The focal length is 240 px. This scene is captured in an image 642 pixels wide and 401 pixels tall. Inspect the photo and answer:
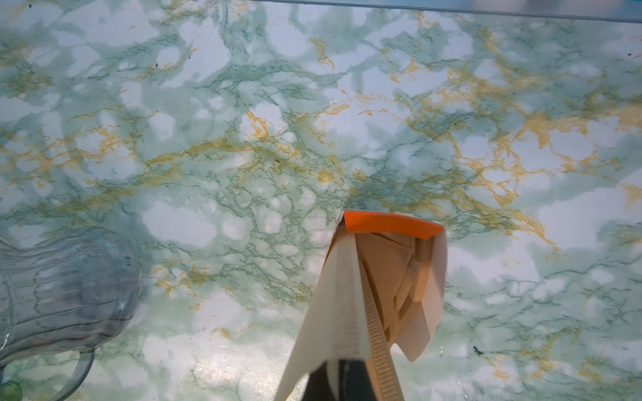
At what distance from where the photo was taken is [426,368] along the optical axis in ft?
0.716

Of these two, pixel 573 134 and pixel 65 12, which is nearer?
pixel 573 134

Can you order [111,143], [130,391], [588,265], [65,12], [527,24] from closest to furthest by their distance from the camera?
1. [588,265]
2. [527,24]
3. [130,391]
4. [111,143]
5. [65,12]

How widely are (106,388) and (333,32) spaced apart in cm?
42.0

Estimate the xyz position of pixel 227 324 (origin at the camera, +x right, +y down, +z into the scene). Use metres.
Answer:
(-0.092, 0.116, 0.253)

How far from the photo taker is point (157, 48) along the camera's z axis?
0.290 meters

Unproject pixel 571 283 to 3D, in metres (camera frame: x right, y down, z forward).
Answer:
(0.222, 0.069, 0.203)

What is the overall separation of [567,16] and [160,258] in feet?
1.569

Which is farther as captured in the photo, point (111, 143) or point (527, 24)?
point (111, 143)

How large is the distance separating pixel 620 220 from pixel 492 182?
0.112m

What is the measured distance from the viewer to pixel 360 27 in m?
0.251

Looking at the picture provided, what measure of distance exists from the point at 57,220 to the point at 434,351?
42.0 cm

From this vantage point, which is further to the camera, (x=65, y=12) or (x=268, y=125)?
(x=65, y=12)

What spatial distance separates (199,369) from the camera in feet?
0.833

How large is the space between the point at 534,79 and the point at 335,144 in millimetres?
201

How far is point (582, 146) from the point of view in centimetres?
20.8

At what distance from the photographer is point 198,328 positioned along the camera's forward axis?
0.257m

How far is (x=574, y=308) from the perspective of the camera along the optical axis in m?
0.201

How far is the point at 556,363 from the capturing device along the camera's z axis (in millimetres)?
201

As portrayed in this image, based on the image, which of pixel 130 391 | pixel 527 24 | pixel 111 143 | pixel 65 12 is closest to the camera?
pixel 527 24

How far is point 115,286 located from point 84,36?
28.6 cm

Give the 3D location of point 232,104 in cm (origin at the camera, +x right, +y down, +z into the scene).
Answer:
(-9.5, -9.9, 26.9)

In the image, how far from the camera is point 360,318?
0.273ft
